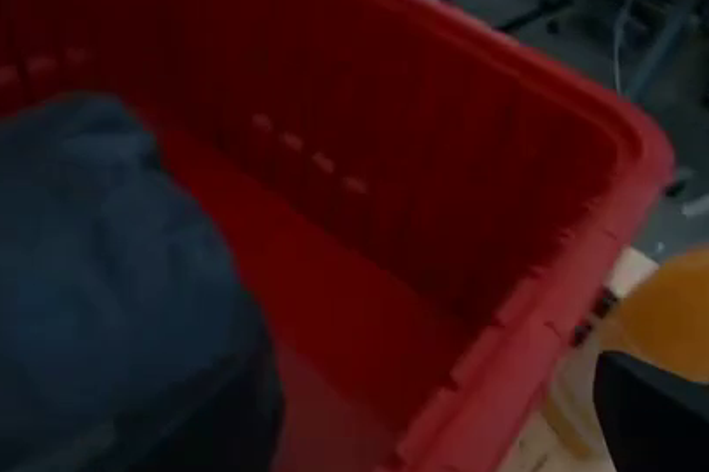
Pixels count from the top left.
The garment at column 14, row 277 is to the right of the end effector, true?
no
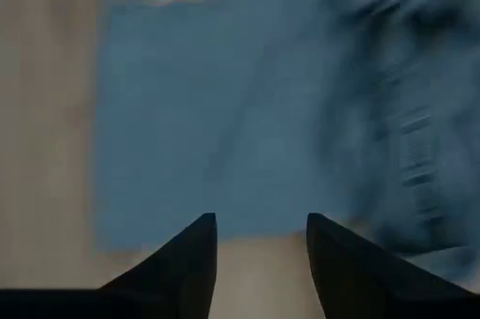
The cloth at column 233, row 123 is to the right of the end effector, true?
no
